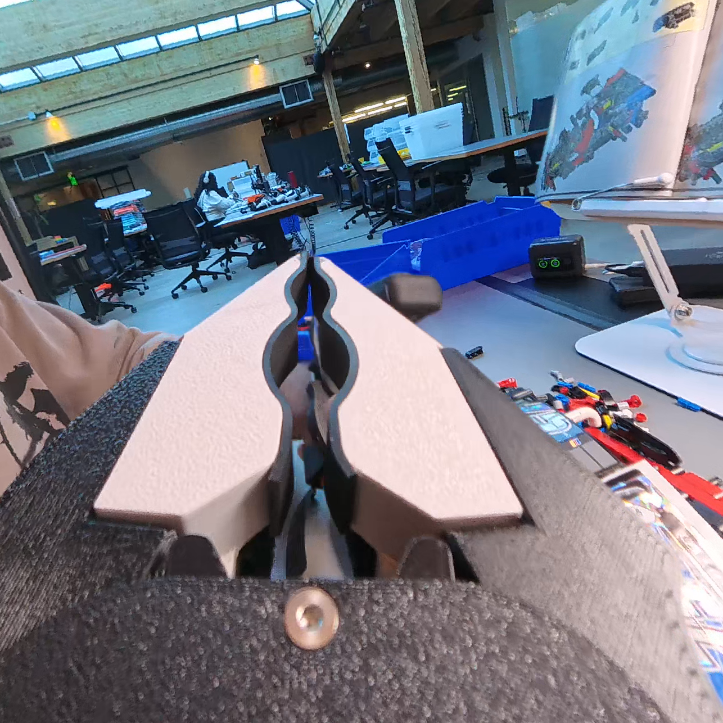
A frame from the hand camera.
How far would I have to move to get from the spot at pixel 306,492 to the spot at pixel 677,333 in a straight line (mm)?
424
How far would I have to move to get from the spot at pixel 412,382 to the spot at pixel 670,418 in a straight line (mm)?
410
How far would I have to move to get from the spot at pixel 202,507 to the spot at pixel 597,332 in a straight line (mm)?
581
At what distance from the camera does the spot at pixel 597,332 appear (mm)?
564
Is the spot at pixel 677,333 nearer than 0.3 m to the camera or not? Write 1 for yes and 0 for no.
0
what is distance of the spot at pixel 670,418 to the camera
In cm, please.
41.8
